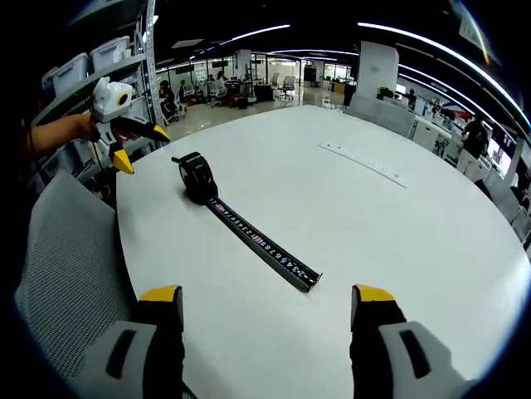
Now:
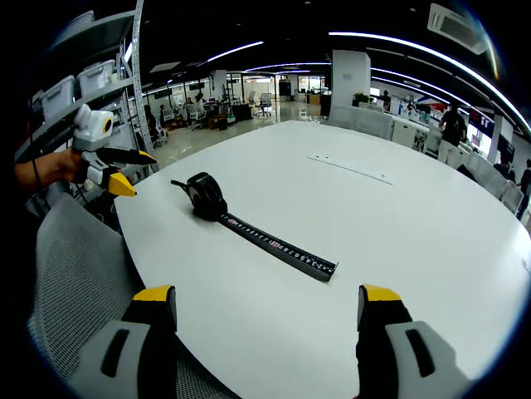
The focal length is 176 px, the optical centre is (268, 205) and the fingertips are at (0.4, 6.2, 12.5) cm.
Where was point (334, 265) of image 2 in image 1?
[318, 275]
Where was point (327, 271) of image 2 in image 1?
[308, 280]
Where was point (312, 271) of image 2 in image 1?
[291, 278]
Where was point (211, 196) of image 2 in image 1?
[200, 178]
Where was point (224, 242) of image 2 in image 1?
[208, 228]
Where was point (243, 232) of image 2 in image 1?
[228, 220]
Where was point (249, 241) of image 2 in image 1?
[232, 231]
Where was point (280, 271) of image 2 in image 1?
[257, 271]
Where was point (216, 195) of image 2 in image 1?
[204, 178]
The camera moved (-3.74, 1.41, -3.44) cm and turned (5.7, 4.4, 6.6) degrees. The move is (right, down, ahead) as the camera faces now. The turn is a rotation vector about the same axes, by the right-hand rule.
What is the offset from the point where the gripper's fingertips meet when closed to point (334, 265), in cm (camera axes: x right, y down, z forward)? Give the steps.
In image 1: (318, 275)
Lens distortion: small
Corrected for the turn = (318, 275) rotated by (-5.7, -4.4, -6.6) degrees = (314, 289)
Parallax in y = 289 - 265 = 24 px
Pixels from centre = 289 - 205 = 84 px
Depth = (focal length * move down - pixels from centre * move ahead) / parallax = (176 * 1.41 - 84 * (-3.44)) / 24 = (248.16 - (-288.96)) / 24 = 537.12 / 24 = 22.4 cm
Right of the camera ~ 9.3 cm
Down from the camera ~ 8.3 cm
Offset = (right, down, depth) - fingertips = (9.3, 8.3, 22.4) - (0.4, 6.2, 12.5) = (8.9, 2.1, 9.9) cm
Would closing now pinch that exact spot? no
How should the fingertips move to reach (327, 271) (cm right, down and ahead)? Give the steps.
In image 1: (308, 280)
Lens distortion: small
Corrected for the turn = (308, 280) rotated by (-5.7, -4.4, -6.6) degrees = (305, 296)
Parallax in y = 296 - 271 = 25 px
Pixels from centre = 296 - 205 = 91 px
Depth = (focal length * move down - pixels from centre * move ahead) / parallax = (176 * 1.41 - 91 * (-3.44)) / 25 = (248.16 - (-313.04)) / 25 = 561.2 / 25 = 22.4 cm
Right of the camera ~ 8.2 cm
Down from the camera ~ 9.1 cm
Offset = (right, down, depth) - fingertips = (8.2, 9.1, 22.4) - (0.4, 6.2, 12.5) = (7.8, 2.9, 9.9) cm
Would closing now pinch that exact spot? no
